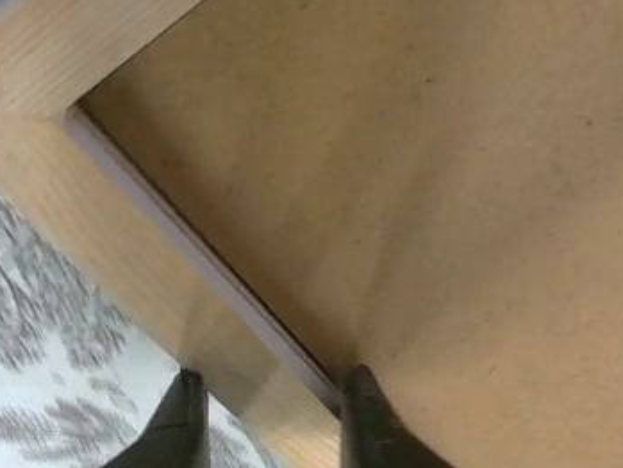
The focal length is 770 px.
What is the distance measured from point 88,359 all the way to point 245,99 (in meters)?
0.07

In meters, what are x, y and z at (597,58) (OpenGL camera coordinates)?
(0.044, 0.027, -0.124)

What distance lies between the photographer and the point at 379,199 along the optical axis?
0.13 metres

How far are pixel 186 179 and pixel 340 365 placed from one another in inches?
1.94

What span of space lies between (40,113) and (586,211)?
9.3 cm

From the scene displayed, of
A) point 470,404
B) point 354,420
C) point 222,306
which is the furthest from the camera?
point 470,404

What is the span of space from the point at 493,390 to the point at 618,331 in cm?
2.7

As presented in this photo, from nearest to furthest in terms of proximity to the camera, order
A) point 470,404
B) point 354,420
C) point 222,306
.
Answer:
1. point 354,420
2. point 222,306
3. point 470,404

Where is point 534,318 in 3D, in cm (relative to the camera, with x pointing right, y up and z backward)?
(4.3, -1.6, -14.9)

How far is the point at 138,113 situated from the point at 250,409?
2.30 inches

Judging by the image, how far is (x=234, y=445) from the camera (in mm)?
174

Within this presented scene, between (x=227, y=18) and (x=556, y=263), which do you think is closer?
(x=227, y=18)

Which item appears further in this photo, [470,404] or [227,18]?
[470,404]

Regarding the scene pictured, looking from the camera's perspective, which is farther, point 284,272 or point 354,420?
point 284,272

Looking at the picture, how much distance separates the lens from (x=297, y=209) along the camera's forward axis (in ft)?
0.44

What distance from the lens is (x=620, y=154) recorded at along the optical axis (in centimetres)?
13.3

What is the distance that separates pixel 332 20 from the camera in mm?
117

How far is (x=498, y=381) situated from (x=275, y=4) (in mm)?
87

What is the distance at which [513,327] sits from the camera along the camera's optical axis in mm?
150

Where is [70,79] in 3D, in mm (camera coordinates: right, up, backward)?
(-35, 22, -112)

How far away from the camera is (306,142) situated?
128 mm

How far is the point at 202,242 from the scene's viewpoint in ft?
0.44

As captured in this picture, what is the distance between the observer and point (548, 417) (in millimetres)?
163
